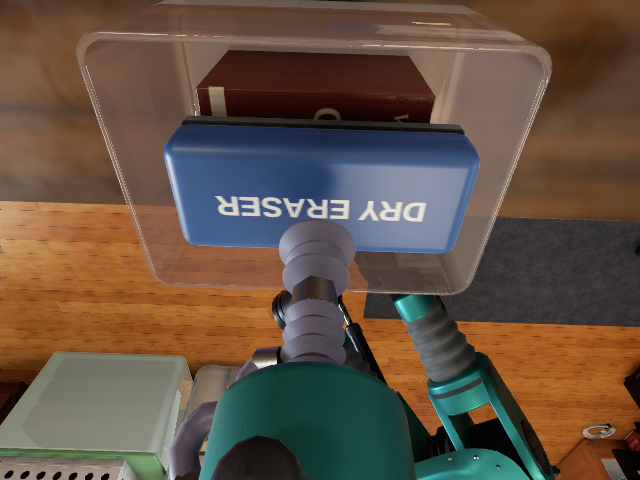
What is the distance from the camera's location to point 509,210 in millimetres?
254

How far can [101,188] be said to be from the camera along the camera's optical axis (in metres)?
0.249

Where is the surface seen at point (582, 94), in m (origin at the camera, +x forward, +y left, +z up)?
(0.206, -0.141, 0.078)

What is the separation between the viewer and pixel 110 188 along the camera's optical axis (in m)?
0.249

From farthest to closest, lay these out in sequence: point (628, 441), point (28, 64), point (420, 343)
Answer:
point (628, 441) > point (420, 343) > point (28, 64)

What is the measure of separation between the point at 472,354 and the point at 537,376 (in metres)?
1.301

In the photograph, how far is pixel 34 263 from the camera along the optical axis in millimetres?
1278

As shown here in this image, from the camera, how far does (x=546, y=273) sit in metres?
1.259

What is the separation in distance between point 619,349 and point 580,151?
171.1 cm

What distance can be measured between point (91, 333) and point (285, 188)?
1676 millimetres

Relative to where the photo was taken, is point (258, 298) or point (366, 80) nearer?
point (366, 80)

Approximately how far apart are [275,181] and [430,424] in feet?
6.862

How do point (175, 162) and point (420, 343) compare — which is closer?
point (175, 162)

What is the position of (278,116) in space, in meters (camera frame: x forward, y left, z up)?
(0.152, 0.016, 0.049)

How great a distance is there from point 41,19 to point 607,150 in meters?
0.314

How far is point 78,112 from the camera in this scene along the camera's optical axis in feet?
0.714

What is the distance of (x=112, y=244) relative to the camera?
1.221m

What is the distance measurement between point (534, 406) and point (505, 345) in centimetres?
53.4

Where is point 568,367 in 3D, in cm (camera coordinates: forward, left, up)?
(159.1, -103.0, -52.9)

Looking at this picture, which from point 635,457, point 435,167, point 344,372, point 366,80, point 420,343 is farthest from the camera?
point 635,457

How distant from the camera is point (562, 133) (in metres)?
0.220

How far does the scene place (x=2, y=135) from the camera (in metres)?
0.227

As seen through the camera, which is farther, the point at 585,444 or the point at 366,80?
the point at 585,444
